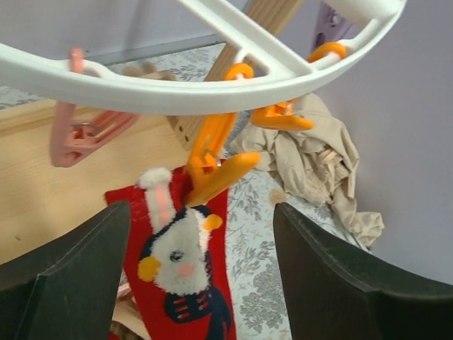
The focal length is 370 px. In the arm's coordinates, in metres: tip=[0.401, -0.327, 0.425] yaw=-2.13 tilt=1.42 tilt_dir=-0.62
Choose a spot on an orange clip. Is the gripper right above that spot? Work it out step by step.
Orange clip: pixel (209, 183)
Where the gripper would land: (177, 231)
Offset right in the image ≈ 0.005 m
Offset up in the image ≈ 0.015 m
Image right, in the arm's axes = (cos(yaw), sin(yaw)) = (cos(-2.13), sin(-2.13)) = (-0.531, -0.848)
Image up, in the arm's axes = (-sin(yaw), cos(yaw)) = (0.848, -0.531)
Move = offset right * image right + offset up * image up = 0.005 * (-0.531, -0.848) + 0.015 * (0.848, -0.531) = (0.010, -0.012) m
Target = tip + move = (0.401, -0.327) + (0.010, -0.012) = (0.411, -0.339) m
Distance to move = sqrt(0.010^2 + (-0.012)^2) = 0.016 m
Lined up (within 0.02 m)? 0.016 < 0.02, so yes
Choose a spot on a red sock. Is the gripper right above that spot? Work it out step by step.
Red sock: pixel (189, 322)
Where the gripper would land: (177, 231)
Offset right in the image ≈ 0.017 m
Offset up in the image ≈ -0.034 m
Image right, in the arm's axes = (cos(yaw), sin(yaw)) = (cos(-2.13), sin(-2.13)) = (-0.531, -0.848)
Image up, in the arm's axes = (-sin(yaw), cos(yaw)) = (0.848, -0.531)
Move = offset right * image right + offset up * image up = 0.017 * (-0.531, -0.848) + (-0.034) * (0.848, -0.531) = (-0.038, 0.004) m
Target = tip + move = (0.401, -0.327) + (-0.038, 0.004) = (0.363, -0.323) m
Distance to move = sqrt((-0.038)^2 + 0.004^2) = 0.038 m
Lined up (within 0.02 m)? 0.038 >= 0.02, so no
